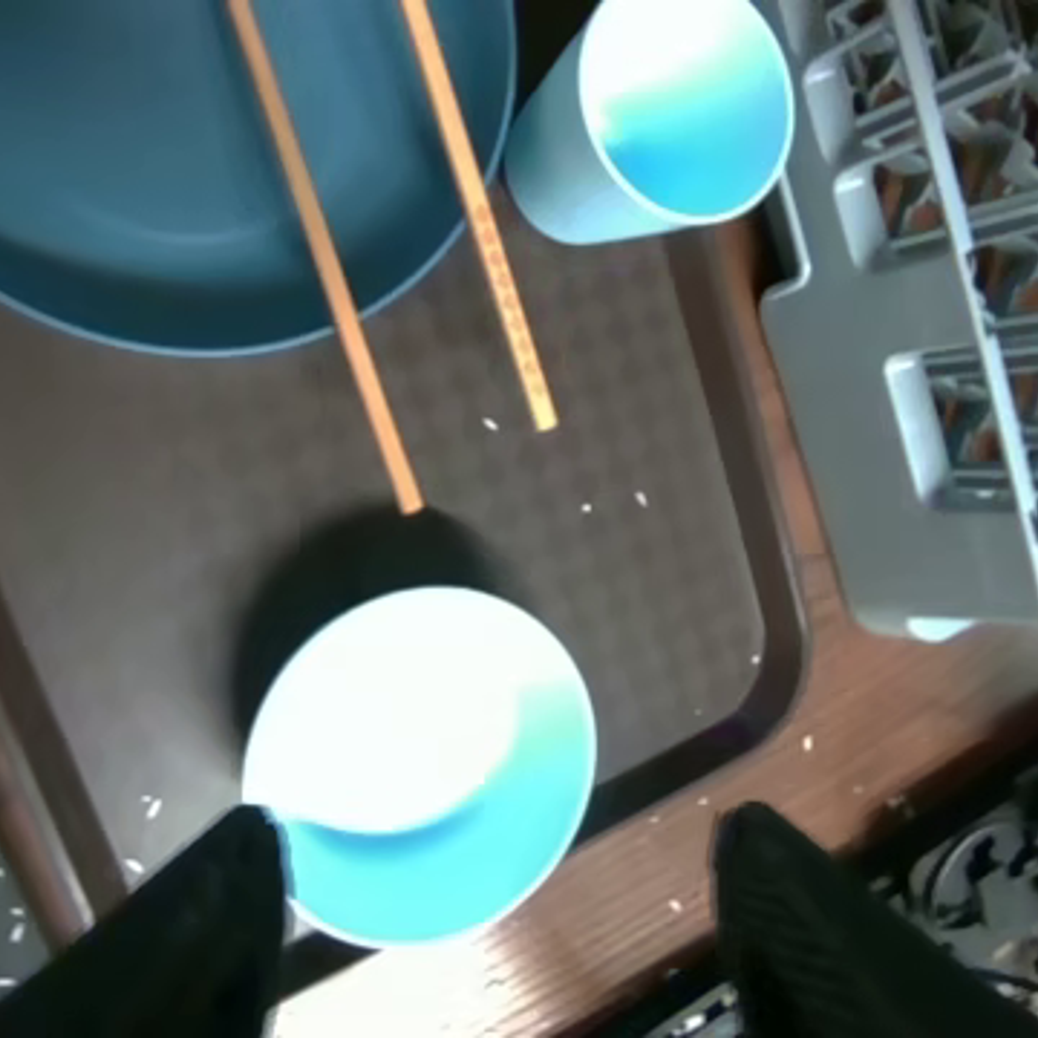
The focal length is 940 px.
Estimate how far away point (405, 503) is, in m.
0.277
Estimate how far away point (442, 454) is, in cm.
34.9
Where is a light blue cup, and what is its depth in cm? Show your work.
Position in the image: (653, 125)
Opposite edges: (517, 122), (791, 122)
Span in the image = 791 - 517 = 274 px
Real span: about 8.8 cm
Depth = focal length * real span / span in the image = 940 * 8.8 / 274 = 30.2 cm
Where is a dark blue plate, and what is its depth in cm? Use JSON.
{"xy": [44, 128], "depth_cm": 29.0}
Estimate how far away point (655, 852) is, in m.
0.401
